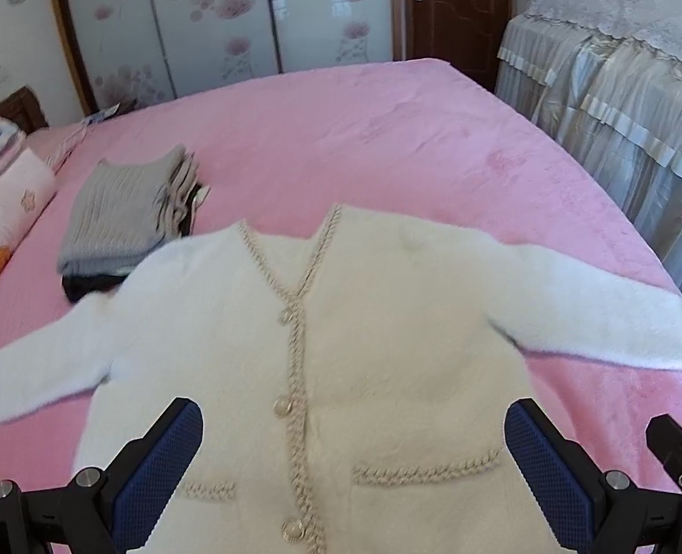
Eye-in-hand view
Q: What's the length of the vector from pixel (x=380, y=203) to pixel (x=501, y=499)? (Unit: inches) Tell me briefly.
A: The real-world distance between pixel (x=380, y=203) and pixel (x=501, y=499) is approximately 19.2 inches.
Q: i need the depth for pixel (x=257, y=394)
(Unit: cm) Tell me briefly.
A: From the viewpoint of this photo, pixel (x=257, y=394) is 36.7 centimetres away.
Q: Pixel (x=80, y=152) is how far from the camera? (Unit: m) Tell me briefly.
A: The estimated depth of pixel (x=80, y=152) from the camera is 1.167 metres.
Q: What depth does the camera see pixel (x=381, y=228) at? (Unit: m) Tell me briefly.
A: Looking through the camera, pixel (x=381, y=228) is about 0.537 metres away.
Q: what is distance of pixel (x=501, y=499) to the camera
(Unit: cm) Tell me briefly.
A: Pixel (x=501, y=499) sits 26.8 centimetres from the camera.
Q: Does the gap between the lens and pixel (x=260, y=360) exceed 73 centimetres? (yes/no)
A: no
